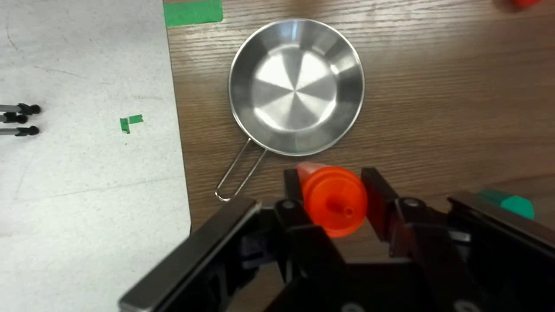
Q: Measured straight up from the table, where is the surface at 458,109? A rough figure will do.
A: 0 centimetres.
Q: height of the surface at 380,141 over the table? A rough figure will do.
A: 0 centimetres.
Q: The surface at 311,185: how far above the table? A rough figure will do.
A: 19 centimetres.
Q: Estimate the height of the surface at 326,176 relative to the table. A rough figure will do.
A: 19 centimetres.
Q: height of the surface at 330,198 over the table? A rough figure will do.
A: 19 centimetres.
